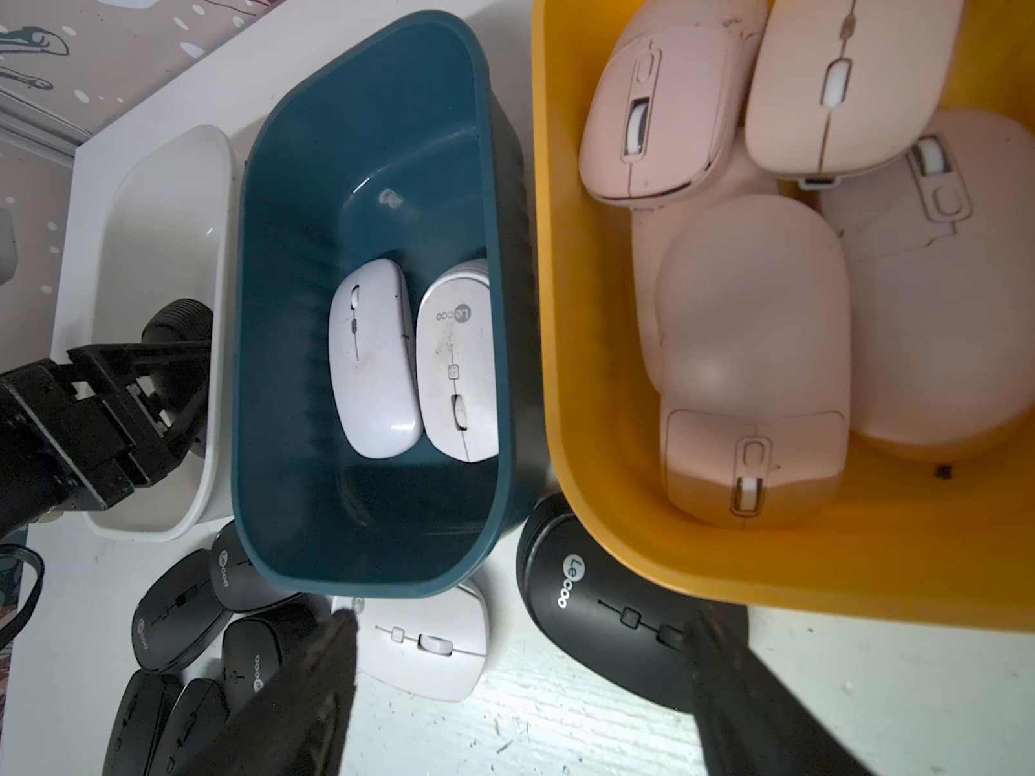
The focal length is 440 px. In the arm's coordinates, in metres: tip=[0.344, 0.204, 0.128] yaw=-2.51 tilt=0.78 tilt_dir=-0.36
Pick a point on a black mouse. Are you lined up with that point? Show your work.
Black mouse: pixel (605, 612)
Spot straight below the gripper: (629, 558)
Gap right in the image ≈ -0.010 m
Gap up in the image ≈ -0.020 m
Image right, in the arm's axes = (cos(yaw), sin(yaw)) = (cos(-2.51), sin(-2.51)) = (-0.807, -0.590)
Image up, in the arm's axes = (-sin(yaw), cos(yaw)) = (0.590, -0.807)
Move = gap right × image right + gap up × image up = -0.010 × (-0.807, -0.590) + (-0.020) × (0.590, -0.807) = (-0.004, 0.022) m
New position = tip + move = (0.344, 0.204) + (-0.004, 0.022) = (0.340, 0.226) m
Length of the move = √((-0.004)² + 0.022²) = 0.022 m
Lined up (within 0.02 m)? 0.022 ≥ 0.02, so no
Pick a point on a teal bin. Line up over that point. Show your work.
Teal bin: pixel (376, 557)
Spot straight below the gripper: (629, 558)
Gap right in the image ≈ -0.120 m
Gap up in the image ≈ -0.010 m
Image right, in the arm's axes = (cos(yaw), sin(yaw)) = (cos(-2.51), sin(-2.51)) = (-0.807, -0.590)
Image up, in the arm's axes = (-sin(yaw), cos(yaw)) = (0.590, -0.807)
Move = gap right × image right + gap up × image up = -0.120 × (-0.807, -0.590) + (-0.010) × (0.590, -0.807) = (0.091, 0.079) m
New position = tip + move = (0.344, 0.204) + (0.091, 0.079) = (0.435, 0.283) m
Length of the move = √(0.091² + 0.079²) = 0.121 m
Already lined up (within 0.02 m)? 0.121 ≥ 0.02, so no
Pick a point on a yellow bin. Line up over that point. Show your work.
Yellow bin: pixel (848, 570)
Spot straight below the gripper: (629, 558)
Gap right in the image ≈ 0.068 m
Gap up in the image ≈ 0.006 m (measured parallel to the ground, though from here the point appears below the landing spot)
Image right, in the arm's axes = (cos(yaw), sin(yaw)) = (cos(-2.51), sin(-2.51)) = (-0.807, -0.590)
Image up, in the arm's axes = (-sin(yaw), cos(yaw)) = (0.590, -0.807)
Move = gap right × image right + gap up × image up = 0.068 × (-0.807, -0.590) + 0.006 × (0.590, -0.807) = (-0.051, -0.045) m
New position = tip + move = (0.344, 0.204) + (-0.051, -0.045) = (0.293, 0.159) m
Length of the move = √((-0.051)² + (-0.045)²) = 0.068 m
Already lined up (within 0.02 m)? 0.068 ≥ 0.02, so no
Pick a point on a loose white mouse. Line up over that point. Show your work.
Loose white mouse: pixel (424, 638)
Spot straight below the gripper: (629, 558)
Gap right in the image ≈ -0.101 m
Gap up in the image ≈ -0.045 m
Image right, in the arm's axes = (cos(yaw), sin(yaw)) = (cos(-2.51), sin(-2.51)) = (-0.807, -0.590)
Image up, in the arm's axes = (-sin(yaw), cos(yaw)) = (0.590, -0.807)
Move = gap right × image right + gap up × image up = -0.101 × (-0.807, -0.590) + (-0.045) × (0.590, -0.807) = (0.055, 0.096) m
New position = tip + move = (0.344, 0.204) + (0.055, 0.096) = (0.399, 0.300) m
Length of the move = √(0.055² + 0.096²) = 0.111 m
Already lined up (within 0.02 m)? 0.111 ≥ 0.02, so no
